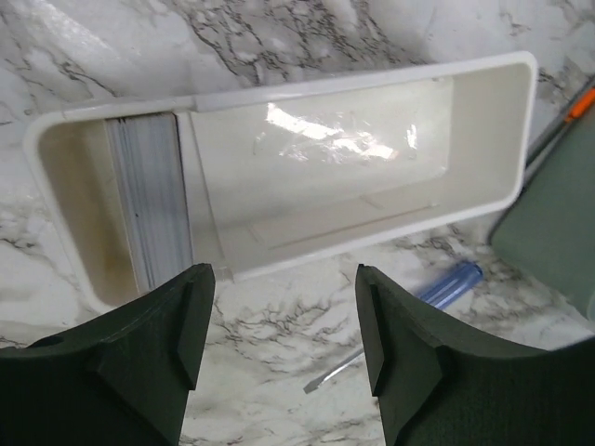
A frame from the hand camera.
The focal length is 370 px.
Euclidean distance to the white tray @ 372,242 from fingertips - 8.7 cm
